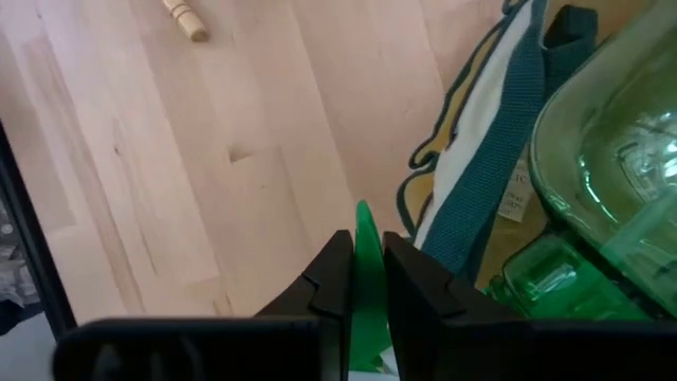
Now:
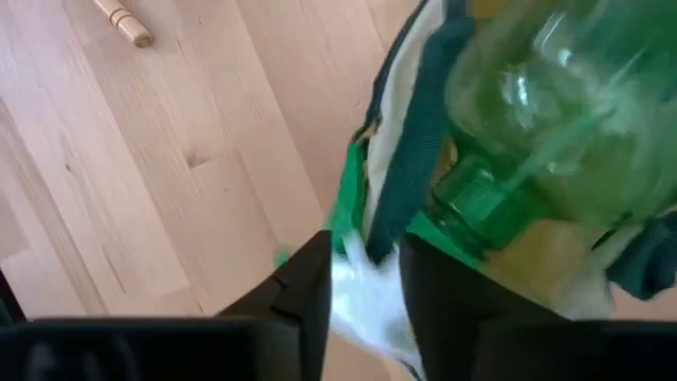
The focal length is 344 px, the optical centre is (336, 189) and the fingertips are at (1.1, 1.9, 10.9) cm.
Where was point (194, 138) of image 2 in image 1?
[238, 132]
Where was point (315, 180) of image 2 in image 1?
[353, 183]
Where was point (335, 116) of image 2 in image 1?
[380, 122]
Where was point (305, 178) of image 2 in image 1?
[343, 180]
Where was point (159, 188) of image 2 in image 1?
[200, 179]
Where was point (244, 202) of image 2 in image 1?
[280, 200]
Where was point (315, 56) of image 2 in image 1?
[366, 62]
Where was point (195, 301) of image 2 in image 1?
[223, 291]
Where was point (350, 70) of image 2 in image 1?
[400, 78]
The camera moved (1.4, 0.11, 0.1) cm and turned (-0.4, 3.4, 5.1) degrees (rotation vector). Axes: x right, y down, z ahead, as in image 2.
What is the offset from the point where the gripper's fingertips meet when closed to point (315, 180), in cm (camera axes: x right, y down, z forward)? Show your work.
In image 1: (353, 183)
Lens distortion: small
Without the rotation = (353, 183) rotated by (0.4, -3.4, -5.1) degrees = (332, 180)
Disparity in x = 332 - 315 = 17 px
Pixels from centre = 332 - 336 = -4 px
Depth = (focal length × move right - pixels from centre × move ahead) / disparity = (344 × 1.4 - (-4) × 0.1) / 17 = (481.6 - (-0.4)) / 17 = 482 / 17 = 28.4 cm
Right of the camera = (x - centre x) × depth / focal length = (315 - 336) × 28.4 / 344 = -1.7 cm
Down from the camera = (y - centre y) × depth / focal length = (180 - 189) × 28.4 / 344 = -0.7 cm
From the fingertips = (right, down, depth) - fingertips = (-1.7, -0.7, 28.4) - (1.1, 1.9, 10.9) = (-2.8, -2.6, 17.5) cm
Between the fingers? no
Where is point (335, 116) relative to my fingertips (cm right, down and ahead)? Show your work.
In image 1: (380, 122)
Lens distortion: small
Without the rotation = (380, 122) rotated by (0.4, -3.4, -5.1) degrees = (353, 117)
Disparity in x = 353 - 335 = 18 px
Pixels from centre = 353 - 336 = 17 px
Depth = (focal length × move right - pixels from centre × move ahead) / disparity = (344 × 1.4 - 17 × 0.1) / 18 = (481.6 - 1.7) / 18 = 479.9 / 18 = 26.7 cm
Right of the camera = (x - centre x) × depth / focal length = (335 - 336) × 26.7 / 344 = -0.1 cm
Down from the camera = (y - centre y) × depth / focal length = (116 - 189) × 26.7 / 344 = -5.7 cm
From the fingertips = (right, down, depth) - fingertips = (-0.1, -5.7, 26.7) - (1.1, 1.9, 10.9) = (-1.2, -7.6, 15.8) cm
Between the fingers? no
